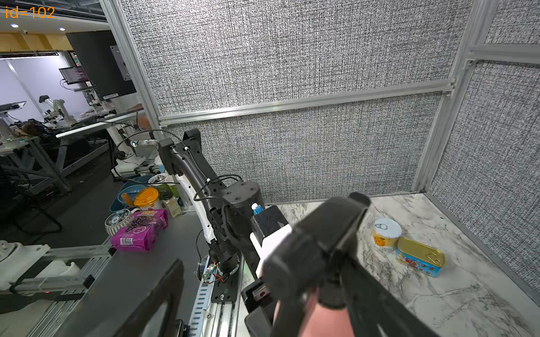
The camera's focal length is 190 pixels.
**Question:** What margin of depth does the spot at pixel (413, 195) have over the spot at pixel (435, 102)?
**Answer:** 10.0 centimetres

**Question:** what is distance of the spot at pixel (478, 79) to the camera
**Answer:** 55.1 centimetres

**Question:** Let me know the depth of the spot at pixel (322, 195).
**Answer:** 84.5 centimetres

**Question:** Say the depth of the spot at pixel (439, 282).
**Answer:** 49.5 centimetres

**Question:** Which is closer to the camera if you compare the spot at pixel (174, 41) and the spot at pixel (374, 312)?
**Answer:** The spot at pixel (374, 312)

